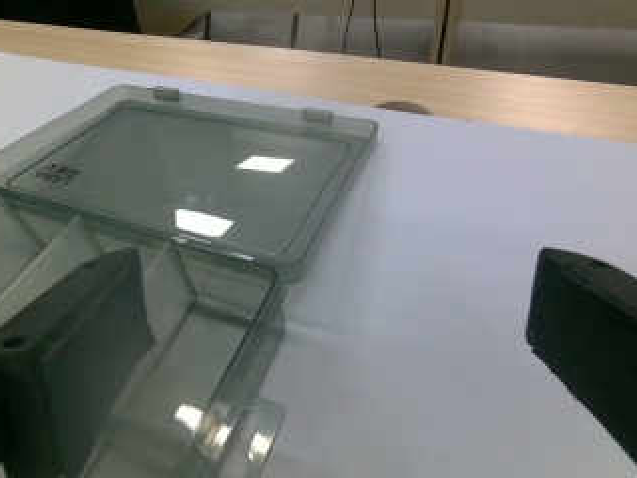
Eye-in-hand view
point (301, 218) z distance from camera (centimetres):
23
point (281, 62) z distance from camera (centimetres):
39
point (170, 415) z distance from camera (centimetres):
16
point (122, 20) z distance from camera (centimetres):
115
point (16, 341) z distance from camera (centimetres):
6
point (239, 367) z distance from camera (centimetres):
14
